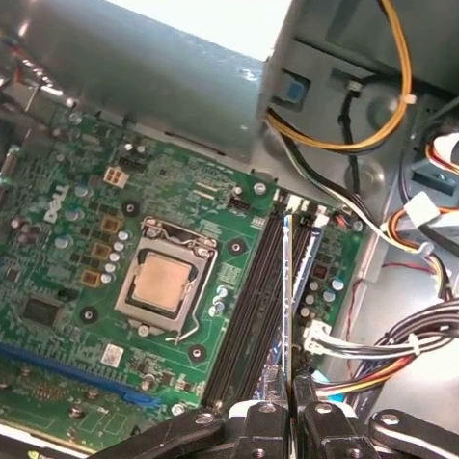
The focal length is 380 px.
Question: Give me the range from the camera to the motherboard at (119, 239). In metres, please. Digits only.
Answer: 0.254

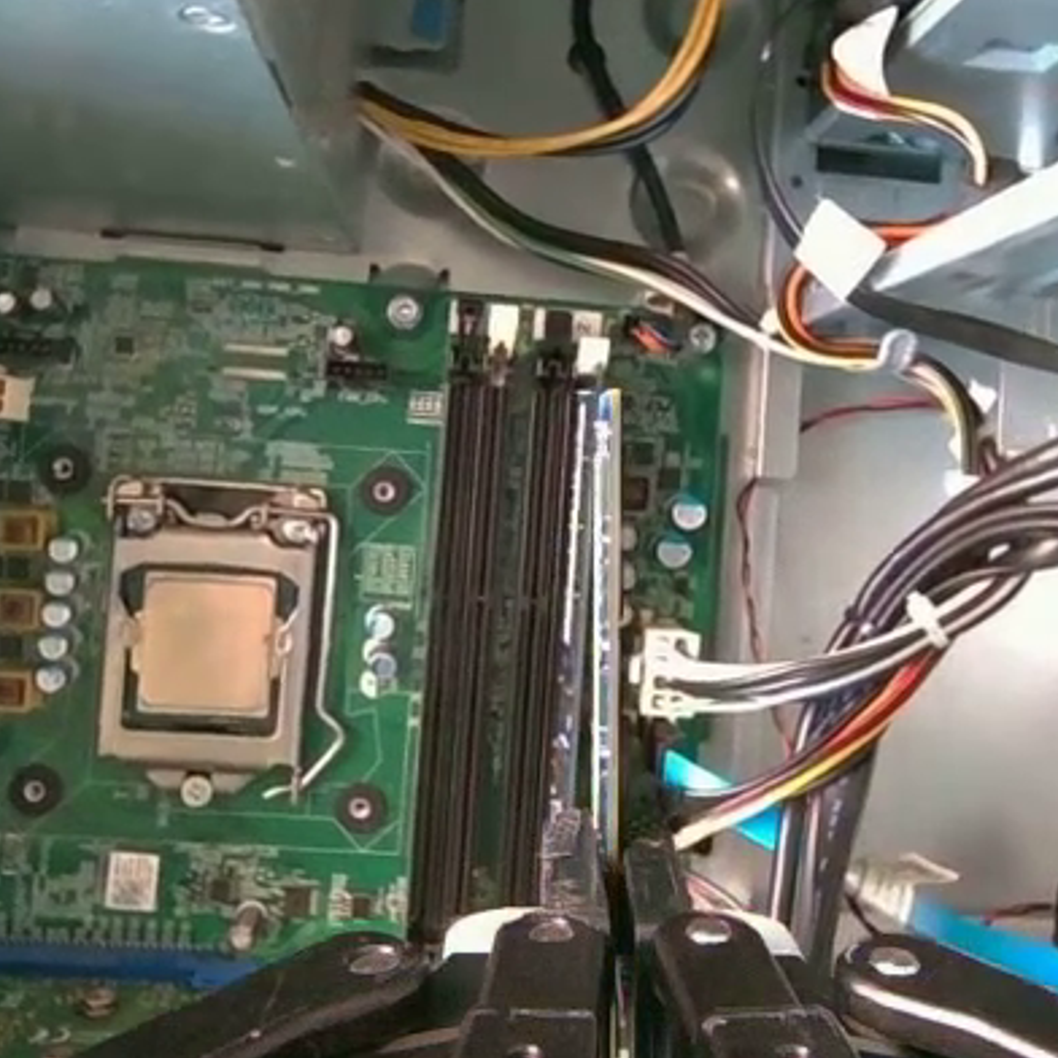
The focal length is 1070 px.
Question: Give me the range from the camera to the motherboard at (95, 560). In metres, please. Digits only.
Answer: 0.250

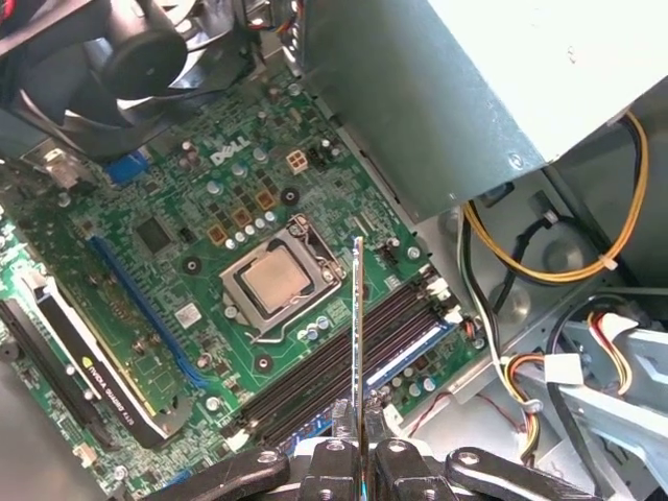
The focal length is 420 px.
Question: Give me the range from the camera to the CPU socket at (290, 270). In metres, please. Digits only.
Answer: 0.259

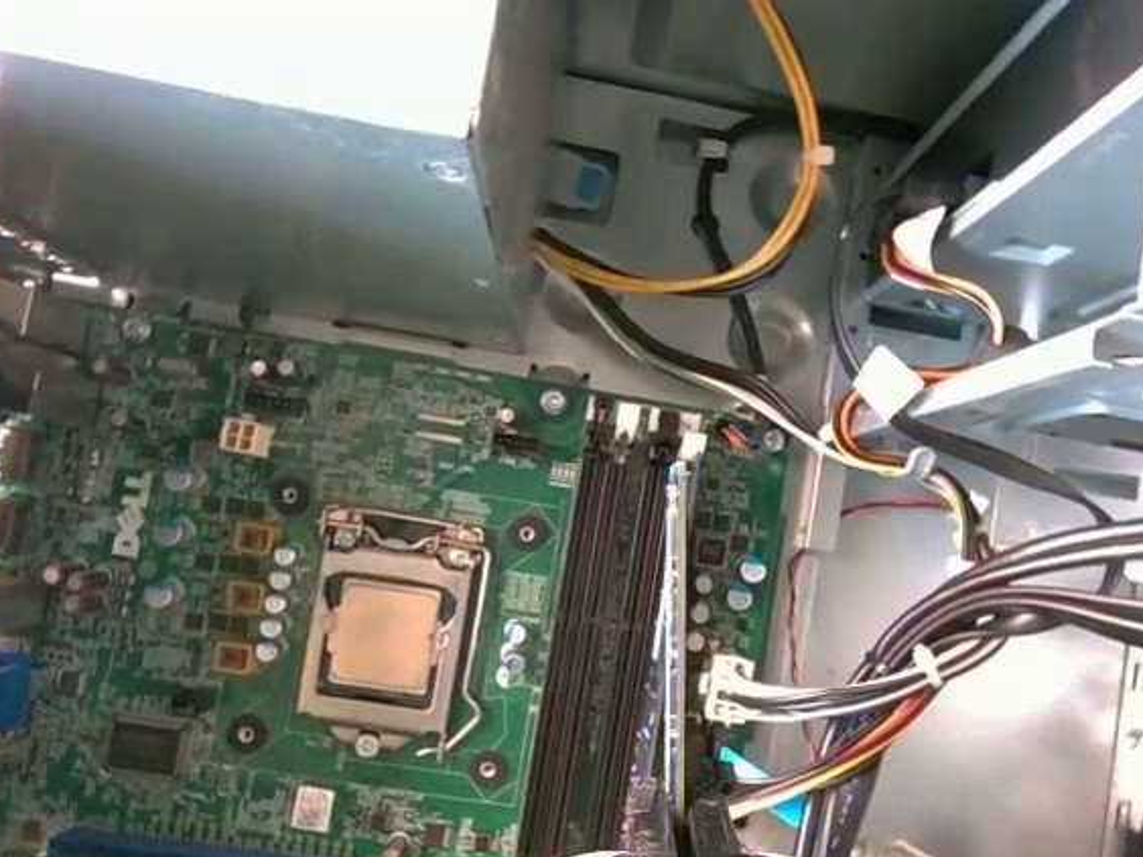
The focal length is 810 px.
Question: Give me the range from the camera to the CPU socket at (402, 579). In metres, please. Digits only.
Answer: 0.251

